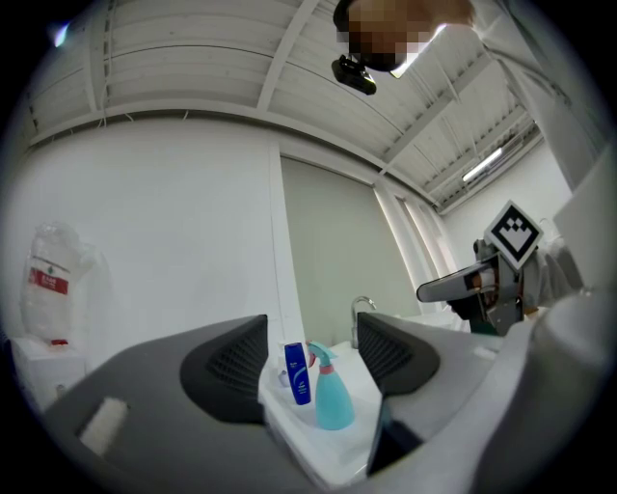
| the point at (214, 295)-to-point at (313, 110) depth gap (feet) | 2.4 |
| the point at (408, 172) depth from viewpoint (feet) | 7.2 |
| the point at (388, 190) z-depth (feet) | 6.1 |
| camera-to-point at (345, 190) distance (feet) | 5.2 |
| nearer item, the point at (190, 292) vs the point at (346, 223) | point at (190, 292) |
